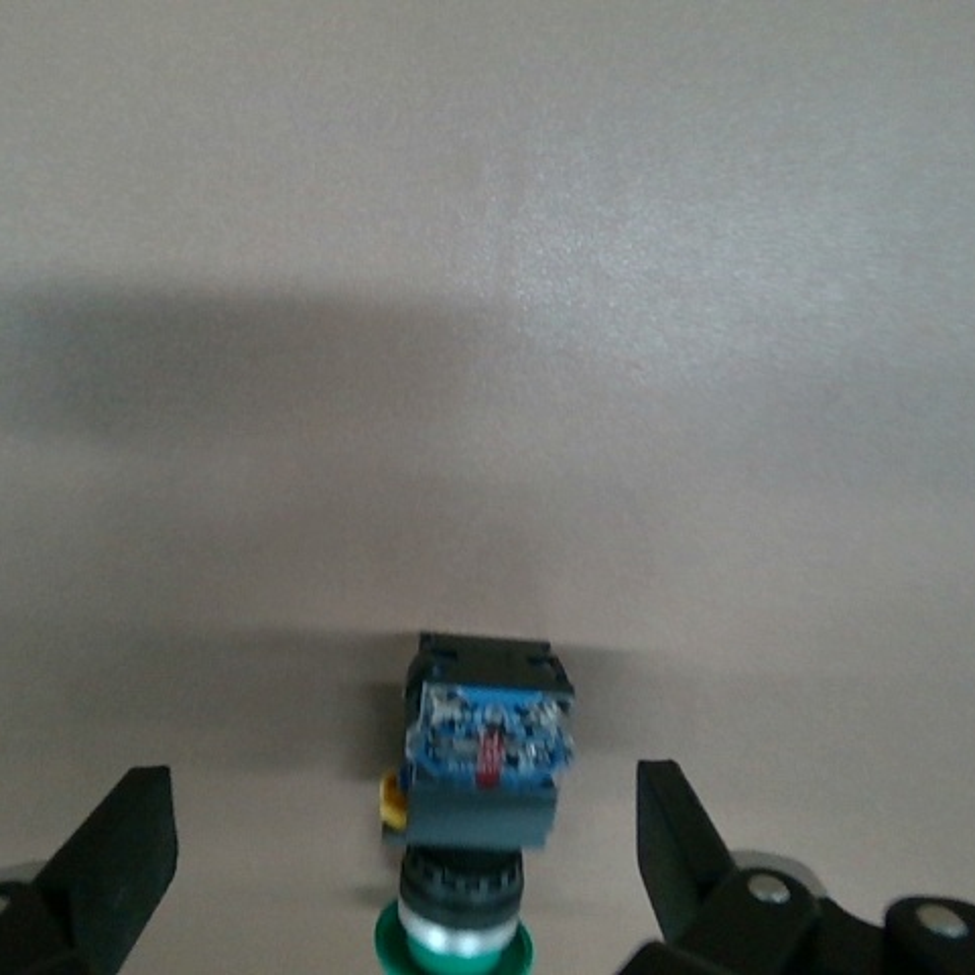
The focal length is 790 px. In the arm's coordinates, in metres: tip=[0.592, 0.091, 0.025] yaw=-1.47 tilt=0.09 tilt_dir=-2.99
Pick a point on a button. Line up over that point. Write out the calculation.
Button: pixel (486, 781)
Going straight down, the gripper lands at: (407, 766)
Offset right in the image ≈ 0.017 m
Offset up in the image ≈ -0.005 m
Image right, in the arm's axes = (cos(yaw), sin(yaw)) = (cos(-1.47), sin(-1.47)) = (0.101, -0.995)
Image up, in the arm's axes = (-sin(yaw), cos(yaw)) = (0.995, 0.101)
Move = offset right · image right + offset up · image up = 0.017 · (0.101, -0.995) + (-0.005) · (0.995, 0.101) = (-0.003, -0.017) m
New position = tip + move = (0.592, 0.091) + (-0.003, -0.017) = (0.589, 0.074) m
Length of the move = √((-0.003)² + (-0.017)²) = 0.017 m
Already lined up (within 0.02 m)? 0.017 < 0.02, so yes
